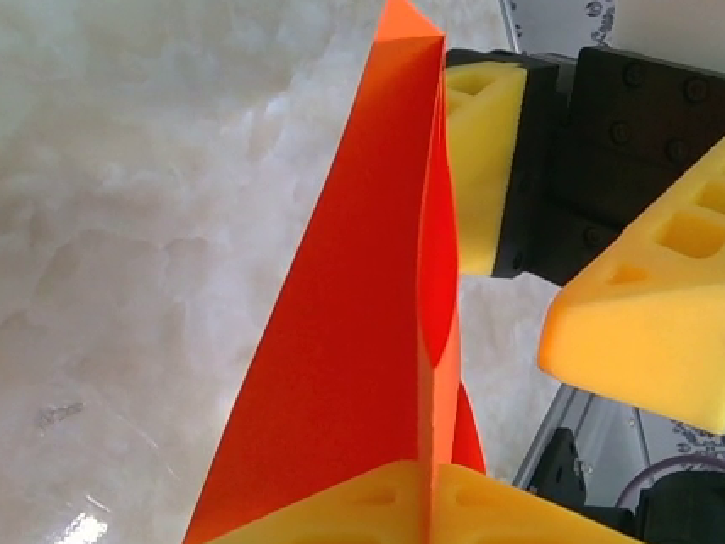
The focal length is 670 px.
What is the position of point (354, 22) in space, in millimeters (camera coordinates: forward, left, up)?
(341, 4, 128)

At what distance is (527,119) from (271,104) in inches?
6.00

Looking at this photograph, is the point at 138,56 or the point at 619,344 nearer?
the point at 619,344

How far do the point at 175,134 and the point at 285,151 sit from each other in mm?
58

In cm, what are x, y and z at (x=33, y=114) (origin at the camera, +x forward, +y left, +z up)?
(20.0, 9.5, 4.6)

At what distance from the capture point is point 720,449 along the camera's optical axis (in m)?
0.72

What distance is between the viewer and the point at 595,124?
6.21 inches

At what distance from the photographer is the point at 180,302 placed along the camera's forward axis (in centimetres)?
23.8

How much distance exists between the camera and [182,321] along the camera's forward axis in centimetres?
23.8

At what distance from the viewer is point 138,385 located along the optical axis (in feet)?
0.72

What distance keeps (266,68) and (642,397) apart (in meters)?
0.23

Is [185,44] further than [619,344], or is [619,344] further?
[185,44]

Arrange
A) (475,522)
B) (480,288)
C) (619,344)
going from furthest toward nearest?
(480,288) → (619,344) → (475,522)

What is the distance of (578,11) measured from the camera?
0.59 meters

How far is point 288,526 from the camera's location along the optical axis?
73 mm

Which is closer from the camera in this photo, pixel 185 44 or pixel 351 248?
pixel 351 248

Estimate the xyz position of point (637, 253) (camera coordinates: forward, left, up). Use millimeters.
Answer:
(98, -42, 3)

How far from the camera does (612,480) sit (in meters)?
0.63

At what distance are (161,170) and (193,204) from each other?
0.02 meters

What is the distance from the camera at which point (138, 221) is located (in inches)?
8.90

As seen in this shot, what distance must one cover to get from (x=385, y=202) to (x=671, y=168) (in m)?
0.07

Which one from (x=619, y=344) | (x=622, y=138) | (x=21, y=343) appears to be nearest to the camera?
(x=619, y=344)

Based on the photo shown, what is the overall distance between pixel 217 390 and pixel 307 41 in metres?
0.16
